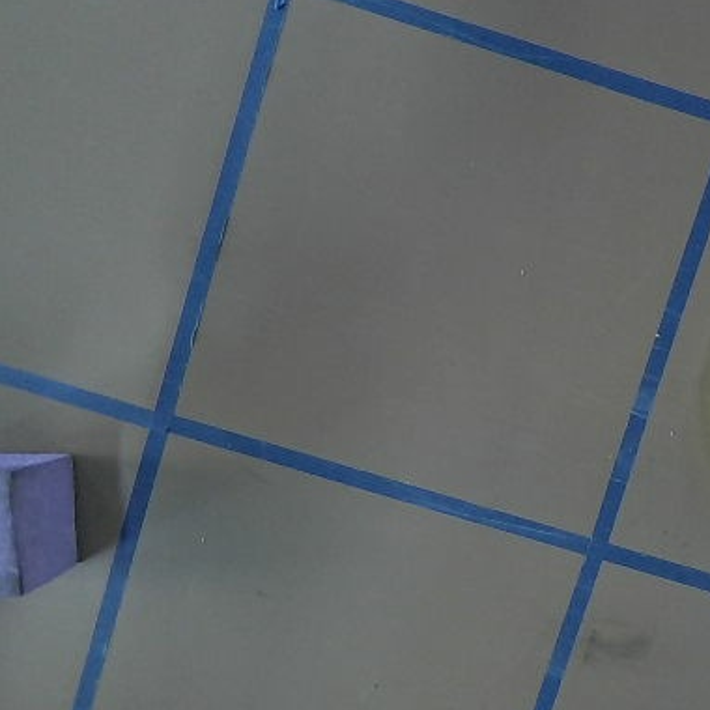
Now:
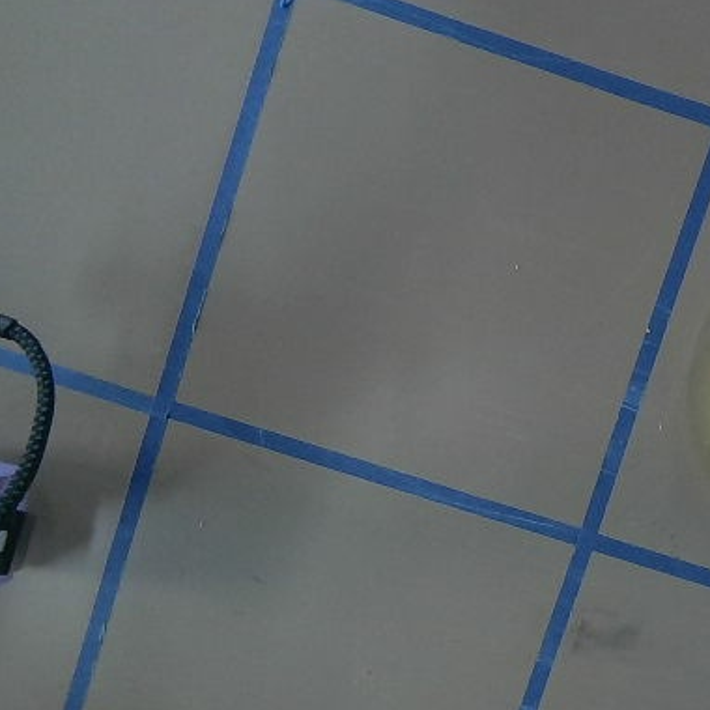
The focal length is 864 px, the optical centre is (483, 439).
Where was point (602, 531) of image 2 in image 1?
[612, 540]
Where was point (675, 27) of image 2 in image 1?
[683, 21]
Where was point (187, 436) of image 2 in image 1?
[188, 450]
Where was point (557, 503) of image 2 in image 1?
[567, 513]
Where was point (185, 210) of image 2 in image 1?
[181, 218]
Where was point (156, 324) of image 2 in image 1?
[153, 335]
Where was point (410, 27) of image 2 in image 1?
[409, 25]
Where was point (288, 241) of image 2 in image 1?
[287, 249]
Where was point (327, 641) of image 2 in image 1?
[334, 656]
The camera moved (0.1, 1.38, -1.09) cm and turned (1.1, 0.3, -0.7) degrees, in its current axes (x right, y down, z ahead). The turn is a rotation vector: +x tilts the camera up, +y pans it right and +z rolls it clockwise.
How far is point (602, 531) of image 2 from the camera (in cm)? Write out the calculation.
Same point in image 1: (612, 540)
Lens distortion: small
Corrected for the turn = (612, 540) rotated by (-1.1, -0.3, 0.7) degrees = (606, 558)
Disparity in y = 558 - 531 = 27 px
Pixels from centre = 558 - 439 = 119 px
Depth = (focal length * move down - pixels from centre * move ahead) / disparity = (864 * 1.38 - 119 * (-1.09)) / 27 = (1192.32 - (-129.71)) / 27 = 1322.03 / 27 = 49.0 cm
